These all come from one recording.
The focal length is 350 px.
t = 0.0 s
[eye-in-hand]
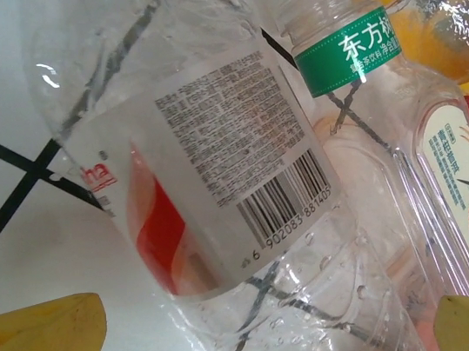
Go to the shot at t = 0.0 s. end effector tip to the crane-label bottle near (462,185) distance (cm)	9.2
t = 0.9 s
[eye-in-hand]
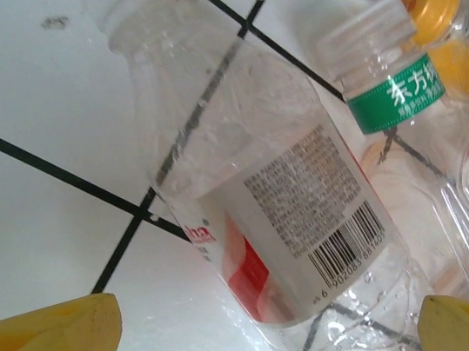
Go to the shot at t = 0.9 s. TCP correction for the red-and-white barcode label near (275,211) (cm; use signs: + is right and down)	+0.2, -2.3
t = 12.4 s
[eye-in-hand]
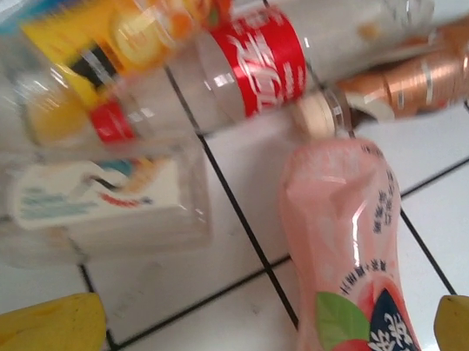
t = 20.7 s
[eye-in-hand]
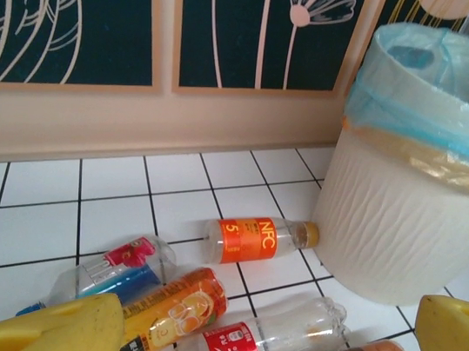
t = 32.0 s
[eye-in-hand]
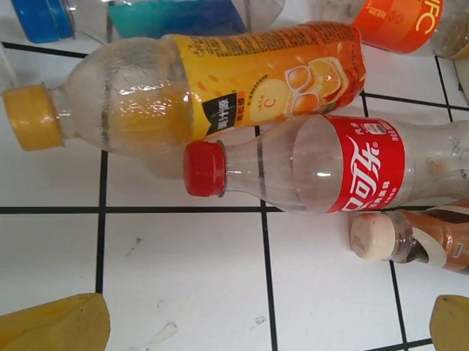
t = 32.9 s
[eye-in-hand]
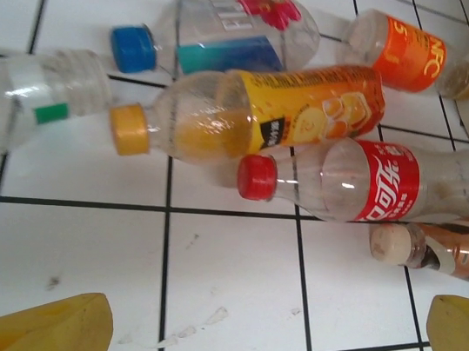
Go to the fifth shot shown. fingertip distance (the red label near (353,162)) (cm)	12.0
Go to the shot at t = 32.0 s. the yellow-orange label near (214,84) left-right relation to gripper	left
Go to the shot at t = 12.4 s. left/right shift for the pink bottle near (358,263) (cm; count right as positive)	+4.2
